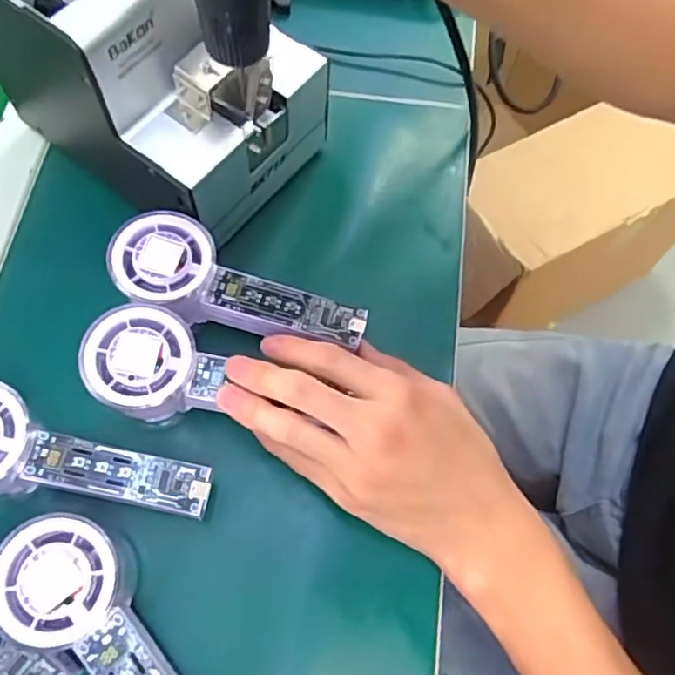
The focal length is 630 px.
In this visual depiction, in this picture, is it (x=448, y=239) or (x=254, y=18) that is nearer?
(x=254, y=18)

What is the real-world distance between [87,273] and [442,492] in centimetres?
30.2

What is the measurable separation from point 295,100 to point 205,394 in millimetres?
188

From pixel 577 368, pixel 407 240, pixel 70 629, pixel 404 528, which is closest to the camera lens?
pixel 70 629

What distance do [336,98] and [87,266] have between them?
22.2 cm

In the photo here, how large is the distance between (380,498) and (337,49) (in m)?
0.347

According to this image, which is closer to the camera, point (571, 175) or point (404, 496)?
point (404, 496)

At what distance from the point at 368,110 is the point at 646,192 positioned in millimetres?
598

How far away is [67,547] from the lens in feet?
0.940

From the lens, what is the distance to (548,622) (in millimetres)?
313

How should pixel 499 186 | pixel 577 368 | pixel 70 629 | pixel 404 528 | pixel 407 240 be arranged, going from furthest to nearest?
pixel 499 186 > pixel 577 368 > pixel 407 240 > pixel 404 528 > pixel 70 629

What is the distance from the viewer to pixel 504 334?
1.993 feet

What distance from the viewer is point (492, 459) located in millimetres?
332

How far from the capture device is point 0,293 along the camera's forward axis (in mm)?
427

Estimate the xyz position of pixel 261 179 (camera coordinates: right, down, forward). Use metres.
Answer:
(-0.049, -0.101, 0.403)

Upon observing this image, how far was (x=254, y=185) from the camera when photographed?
40.1cm

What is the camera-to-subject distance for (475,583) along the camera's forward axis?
0.315 metres

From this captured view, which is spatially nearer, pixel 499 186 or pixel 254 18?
pixel 254 18

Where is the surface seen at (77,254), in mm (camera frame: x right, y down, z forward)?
(-190, -60, 453)

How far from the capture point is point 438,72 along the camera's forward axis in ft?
1.580

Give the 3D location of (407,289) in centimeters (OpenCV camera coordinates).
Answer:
(4.5, -3.2, 42.0)

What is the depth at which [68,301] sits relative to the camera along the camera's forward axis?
0.449 metres

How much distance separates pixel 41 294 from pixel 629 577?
45.6 centimetres
